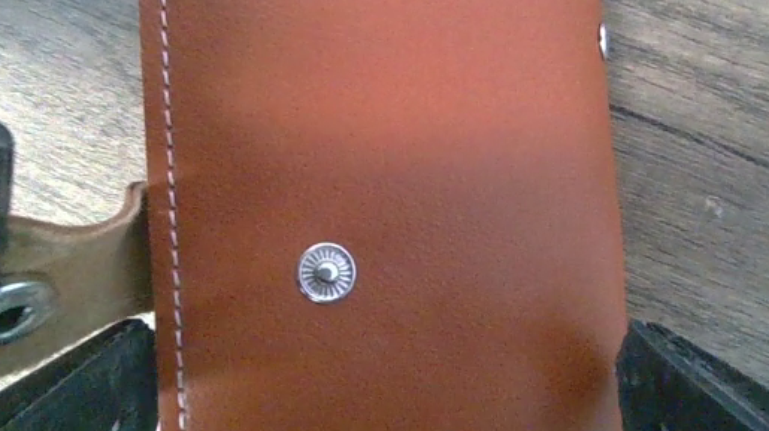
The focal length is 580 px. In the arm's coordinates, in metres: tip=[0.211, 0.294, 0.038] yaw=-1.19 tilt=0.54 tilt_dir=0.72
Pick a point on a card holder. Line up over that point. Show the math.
Card holder: pixel (388, 282)
Spot straight below the gripper: (390, 359)
Error right in the image ≈ 0.001 m
Error up in the image ≈ 0.014 m
Image right, in the arm's axes = (cos(yaw), sin(yaw)) = (cos(-1.19), sin(-1.19)) = (0.372, -0.928)
Image up, in the arm's axes = (-sin(yaw), cos(yaw)) = (0.928, 0.372)
Move = error right × image right + error up × image up = 0.001 × (0.372, -0.928) + 0.014 × (0.928, 0.372) = (0.013, 0.004) m
New position = tip + move = (0.211, 0.294) + (0.013, 0.004) = (0.224, 0.298) m
Distance to move = √(0.013² + 0.004²) = 0.014 m
Lined up before moving (within 0.02 m)? 0.014 < 0.02, so yes
